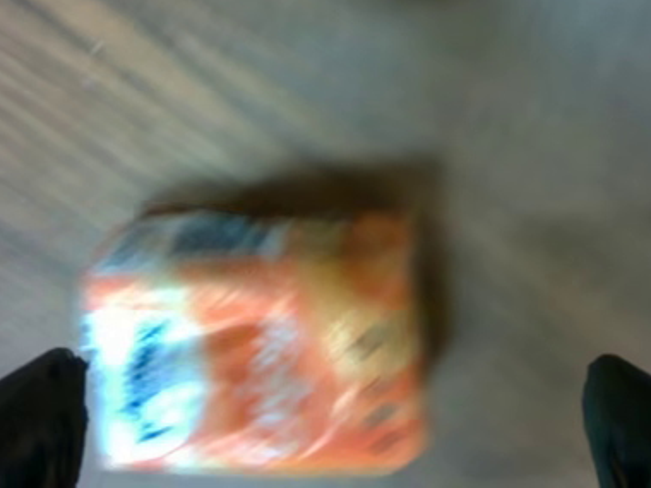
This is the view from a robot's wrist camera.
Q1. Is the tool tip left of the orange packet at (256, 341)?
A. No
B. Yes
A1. A. No

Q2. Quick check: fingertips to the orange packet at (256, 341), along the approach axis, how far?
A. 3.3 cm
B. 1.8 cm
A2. B. 1.8 cm

